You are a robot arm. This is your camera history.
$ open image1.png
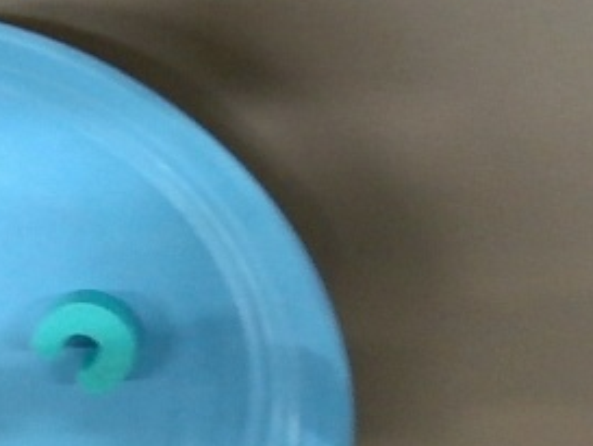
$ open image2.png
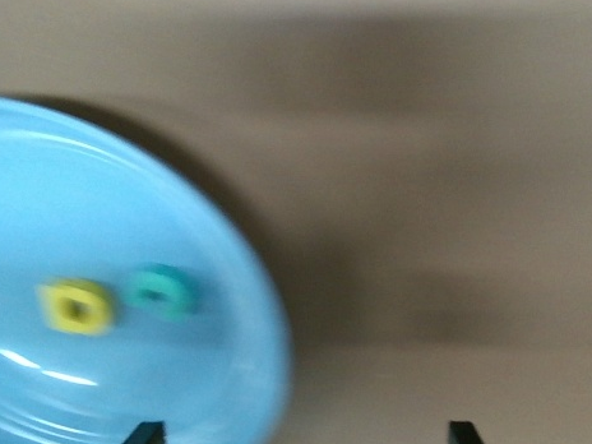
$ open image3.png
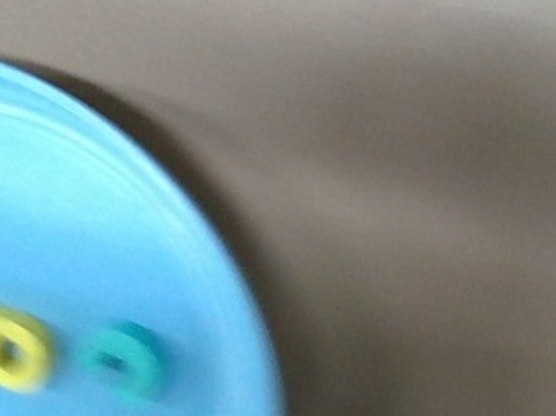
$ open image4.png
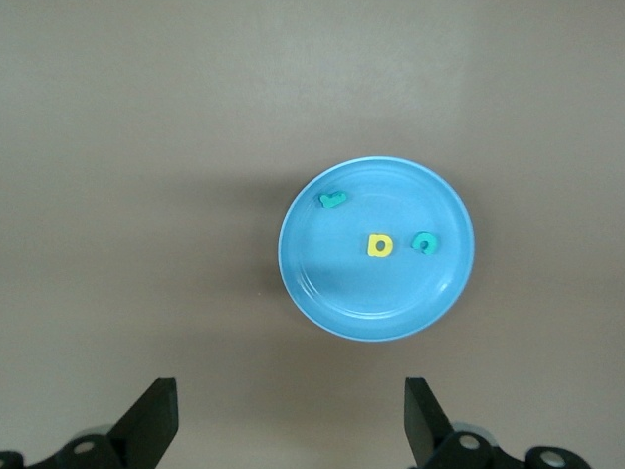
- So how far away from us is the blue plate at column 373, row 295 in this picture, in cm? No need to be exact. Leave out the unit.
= 42
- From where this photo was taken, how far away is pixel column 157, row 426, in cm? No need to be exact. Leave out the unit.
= 13
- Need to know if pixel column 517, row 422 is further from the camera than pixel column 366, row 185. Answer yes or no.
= yes
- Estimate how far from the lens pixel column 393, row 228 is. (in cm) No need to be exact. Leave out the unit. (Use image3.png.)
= 20
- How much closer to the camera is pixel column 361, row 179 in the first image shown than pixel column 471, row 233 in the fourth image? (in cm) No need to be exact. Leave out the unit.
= 18
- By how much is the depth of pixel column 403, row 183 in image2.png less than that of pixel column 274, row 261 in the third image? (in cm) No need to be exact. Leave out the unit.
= 3
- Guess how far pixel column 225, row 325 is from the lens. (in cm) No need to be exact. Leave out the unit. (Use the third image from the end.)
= 22
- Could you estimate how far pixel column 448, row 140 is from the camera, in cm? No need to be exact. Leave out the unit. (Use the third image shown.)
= 20
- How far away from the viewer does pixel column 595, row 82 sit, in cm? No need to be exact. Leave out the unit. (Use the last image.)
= 36
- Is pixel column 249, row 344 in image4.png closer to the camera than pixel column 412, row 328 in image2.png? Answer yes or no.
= no
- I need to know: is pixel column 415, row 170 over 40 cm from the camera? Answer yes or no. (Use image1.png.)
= no
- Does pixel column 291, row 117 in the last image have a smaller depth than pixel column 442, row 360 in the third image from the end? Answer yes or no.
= no
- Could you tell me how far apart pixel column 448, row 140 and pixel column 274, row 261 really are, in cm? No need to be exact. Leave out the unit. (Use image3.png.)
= 6
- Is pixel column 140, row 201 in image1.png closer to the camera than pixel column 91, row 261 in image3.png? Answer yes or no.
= yes
